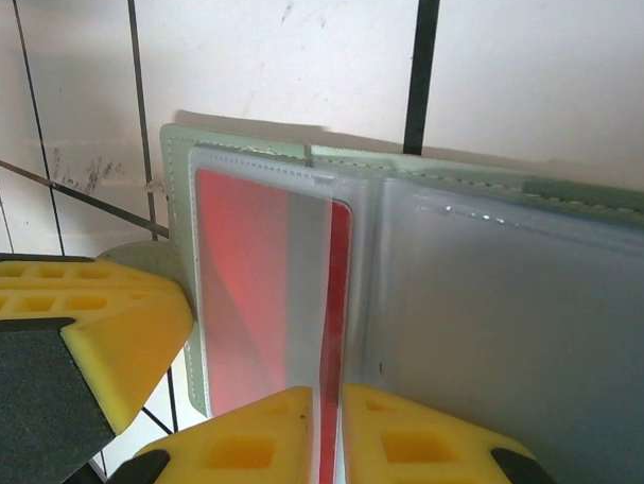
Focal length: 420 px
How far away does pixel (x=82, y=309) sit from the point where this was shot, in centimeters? 11.4 centimeters
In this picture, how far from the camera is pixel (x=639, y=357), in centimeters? 6.1 centimeters
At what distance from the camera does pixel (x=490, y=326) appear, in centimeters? 7.5 centimeters
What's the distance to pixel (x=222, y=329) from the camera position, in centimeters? 13.1 centimeters
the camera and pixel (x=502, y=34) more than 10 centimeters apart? no
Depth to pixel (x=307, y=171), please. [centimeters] 9.3 centimeters
